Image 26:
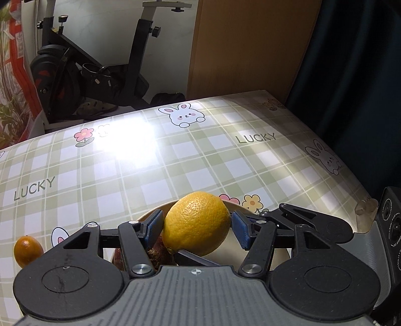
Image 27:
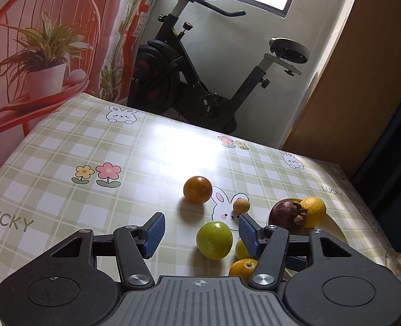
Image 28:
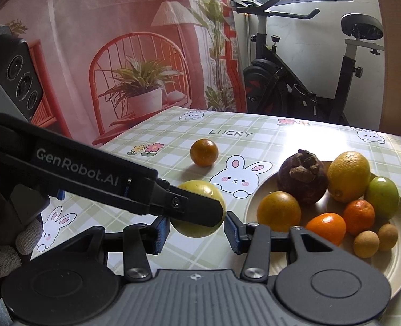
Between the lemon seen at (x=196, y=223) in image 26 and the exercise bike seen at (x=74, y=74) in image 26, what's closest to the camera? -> Of the exercise bike seen at (x=74, y=74) in image 26 and the lemon seen at (x=196, y=223) in image 26, the one nearer the lens is the lemon.
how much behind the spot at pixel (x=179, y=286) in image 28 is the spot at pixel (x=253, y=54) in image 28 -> The distance from the camera to the spot at pixel (x=253, y=54) in image 28 exceeds that to the spot at pixel (x=179, y=286) in image 28 by 132.2 cm.
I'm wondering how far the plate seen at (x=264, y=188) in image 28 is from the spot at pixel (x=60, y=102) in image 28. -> The straight-line distance between the spot at pixel (x=60, y=102) in image 28 and the plate seen at (x=264, y=188) in image 28 is 65.9 cm.
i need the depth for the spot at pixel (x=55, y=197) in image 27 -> The range from the camera to the spot at pixel (x=55, y=197) in image 27 is 23.8 cm.
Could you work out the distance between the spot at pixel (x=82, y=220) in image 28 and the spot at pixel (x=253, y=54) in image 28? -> The straight-line distance between the spot at pixel (x=82, y=220) in image 28 and the spot at pixel (x=253, y=54) in image 28 is 158.6 cm.
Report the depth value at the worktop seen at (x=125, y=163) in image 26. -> The worktop seen at (x=125, y=163) in image 26 is at a depth of 27.1 cm.
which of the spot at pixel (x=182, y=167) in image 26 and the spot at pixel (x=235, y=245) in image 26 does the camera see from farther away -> Out of the spot at pixel (x=182, y=167) in image 26 and the spot at pixel (x=235, y=245) in image 26, the one further from the camera is the spot at pixel (x=182, y=167) in image 26.
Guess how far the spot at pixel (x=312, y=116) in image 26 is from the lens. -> The spot at pixel (x=312, y=116) in image 26 appears at a camera distance of 45.1 cm.
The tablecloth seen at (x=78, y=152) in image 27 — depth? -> The z-distance from the camera to the tablecloth seen at (x=78, y=152) in image 27 is 32.0 cm.
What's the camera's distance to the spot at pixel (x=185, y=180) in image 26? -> The spot at pixel (x=185, y=180) in image 26 appears at a camera distance of 26.4 cm.
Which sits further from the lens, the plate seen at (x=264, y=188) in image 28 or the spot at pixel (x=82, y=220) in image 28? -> Depth comparison of the spot at pixel (x=82, y=220) in image 28 and the plate seen at (x=264, y=188) in image 28: the farther is the spot at pixel (x=82, y=220) in image 28.
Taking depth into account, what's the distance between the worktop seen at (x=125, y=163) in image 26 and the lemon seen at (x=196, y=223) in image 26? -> The distance separating the worktop seen at (x=125, y=163) in image 26 and the lemon seen at (x=196, y=223) in image 26 is roughly 17.9 cm.
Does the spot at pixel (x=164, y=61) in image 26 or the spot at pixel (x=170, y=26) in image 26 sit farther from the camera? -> Comparing the spot at pixel (x=164, y=61) in image 26 with the spot at pixel (x=170, y=26) in image 26, the object at greater depth is the spot at pixel (x=164, y=61) in image 26.
